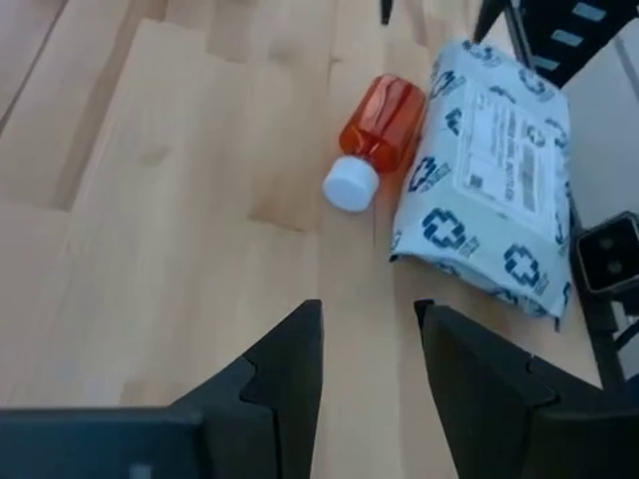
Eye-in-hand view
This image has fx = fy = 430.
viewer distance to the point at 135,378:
19.6 cm
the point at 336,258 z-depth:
25.8 cm
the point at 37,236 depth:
21.4 cm
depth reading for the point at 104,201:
23.4 cm
